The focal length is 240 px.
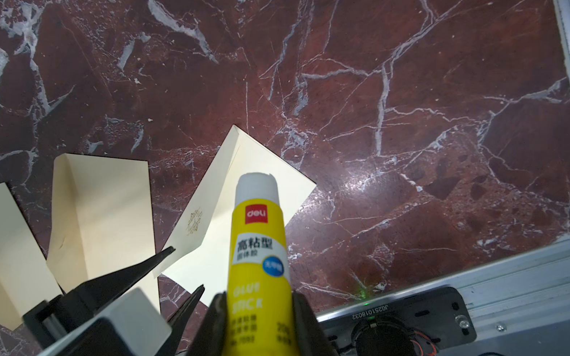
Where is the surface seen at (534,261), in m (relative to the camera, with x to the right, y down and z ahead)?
(0.265, 0.082, 0.298)

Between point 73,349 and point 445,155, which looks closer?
point 73,349

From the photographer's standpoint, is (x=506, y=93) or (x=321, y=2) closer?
(x=321, y=2)

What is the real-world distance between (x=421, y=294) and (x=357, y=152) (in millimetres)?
184

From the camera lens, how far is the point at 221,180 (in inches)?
11.00

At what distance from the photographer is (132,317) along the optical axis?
0.12 metres

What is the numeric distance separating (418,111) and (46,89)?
41.1 centimetres

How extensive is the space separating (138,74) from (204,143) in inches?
3.92

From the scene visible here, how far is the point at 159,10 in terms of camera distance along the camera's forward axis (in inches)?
8.85

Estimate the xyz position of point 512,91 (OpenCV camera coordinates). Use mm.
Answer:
(205, -74, 244)

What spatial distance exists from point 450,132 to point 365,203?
103 mm

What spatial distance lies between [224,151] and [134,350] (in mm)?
189

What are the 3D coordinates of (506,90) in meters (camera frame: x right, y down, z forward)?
(0.200, -0.075, 0.243)

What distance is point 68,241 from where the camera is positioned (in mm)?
311

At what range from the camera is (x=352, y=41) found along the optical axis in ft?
0.76

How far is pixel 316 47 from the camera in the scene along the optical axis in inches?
9.22

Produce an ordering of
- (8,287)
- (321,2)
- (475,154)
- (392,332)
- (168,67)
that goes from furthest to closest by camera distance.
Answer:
(8,287) → (392,332) → (475,154) → (168,67) → (321,2)

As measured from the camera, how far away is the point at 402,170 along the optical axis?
0.27 metres

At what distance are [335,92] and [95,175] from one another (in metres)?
0.30

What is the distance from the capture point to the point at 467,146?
260 mm

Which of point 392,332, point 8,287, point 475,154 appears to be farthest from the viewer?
point 8,287

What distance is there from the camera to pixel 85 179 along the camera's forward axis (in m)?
0.29

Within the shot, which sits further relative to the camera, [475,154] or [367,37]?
[475,154]
